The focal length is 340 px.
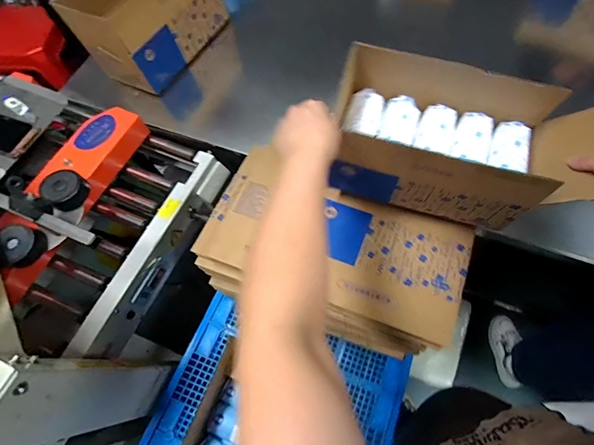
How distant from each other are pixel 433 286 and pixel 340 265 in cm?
18.0

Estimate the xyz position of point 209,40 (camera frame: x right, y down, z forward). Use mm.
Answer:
(-233, -501, 959)

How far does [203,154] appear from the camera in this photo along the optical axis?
2.765 ft

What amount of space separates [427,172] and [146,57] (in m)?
0.710

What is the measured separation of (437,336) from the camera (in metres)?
0.569

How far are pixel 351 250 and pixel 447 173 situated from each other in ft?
0.819

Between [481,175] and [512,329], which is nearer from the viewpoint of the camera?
[481,175]

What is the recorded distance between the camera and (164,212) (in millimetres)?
793

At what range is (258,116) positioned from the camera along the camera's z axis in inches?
49.93

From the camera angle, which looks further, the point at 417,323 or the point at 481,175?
the point at 417,323

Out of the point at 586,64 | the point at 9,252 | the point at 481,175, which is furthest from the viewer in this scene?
the point at 586,64

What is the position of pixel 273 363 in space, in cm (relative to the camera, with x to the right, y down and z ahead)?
(-1.5, 9.5, 22.8)

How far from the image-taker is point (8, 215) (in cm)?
66.5

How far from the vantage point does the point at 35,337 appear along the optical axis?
2.710 ft

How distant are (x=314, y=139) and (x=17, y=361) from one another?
0.507 m

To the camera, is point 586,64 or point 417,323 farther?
point 586,64

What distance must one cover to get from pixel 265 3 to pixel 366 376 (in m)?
1.264

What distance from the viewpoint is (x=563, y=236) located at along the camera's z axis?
63.8cm

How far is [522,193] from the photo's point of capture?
0.441 metres

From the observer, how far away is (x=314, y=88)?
150.6 cm

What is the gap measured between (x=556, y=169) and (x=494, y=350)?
99.4 cm

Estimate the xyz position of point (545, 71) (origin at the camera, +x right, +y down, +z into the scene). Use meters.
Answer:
(1.073, -0.653, 1.328)

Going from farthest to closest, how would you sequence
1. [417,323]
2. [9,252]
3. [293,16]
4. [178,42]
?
1. [293,16]
2. [178,42]
3. [9,252]
4. [417,323]
